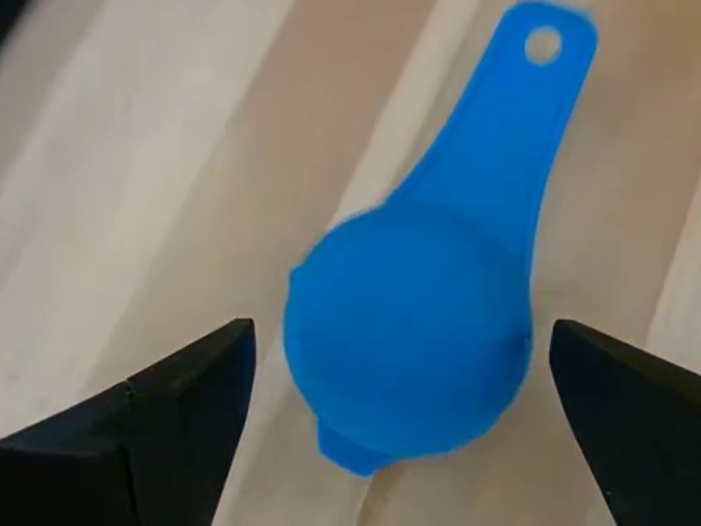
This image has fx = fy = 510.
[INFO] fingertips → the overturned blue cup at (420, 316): 0.3 inches.
